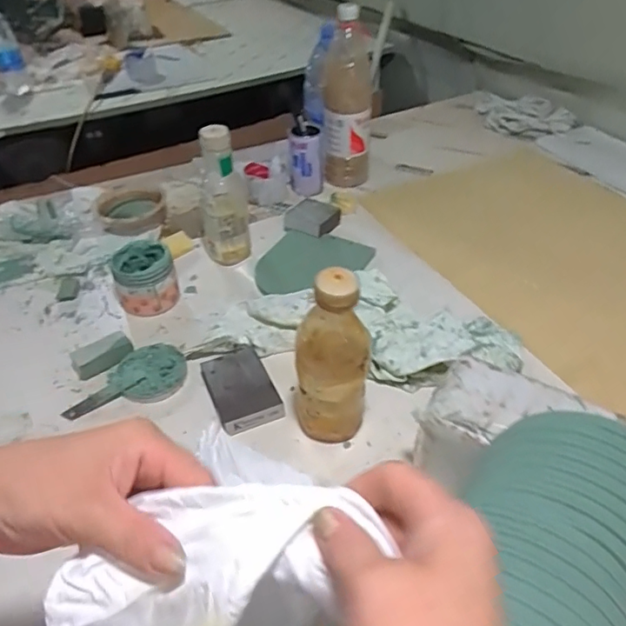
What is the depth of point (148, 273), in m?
0.700
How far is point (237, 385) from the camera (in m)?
0.604
